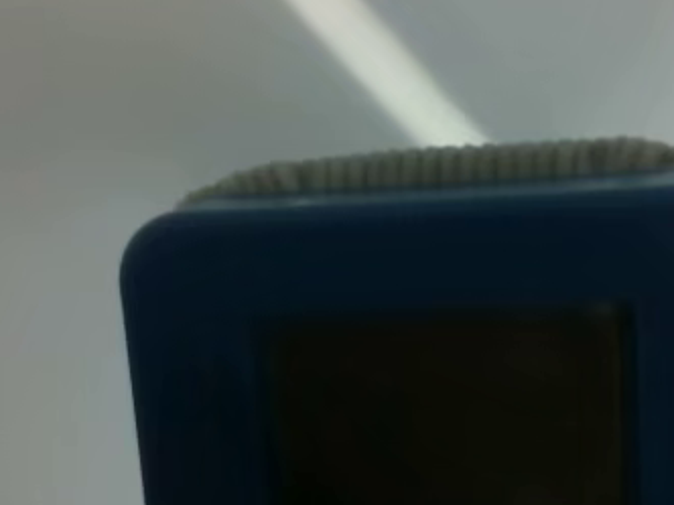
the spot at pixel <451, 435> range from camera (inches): 4
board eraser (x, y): <453, 447>
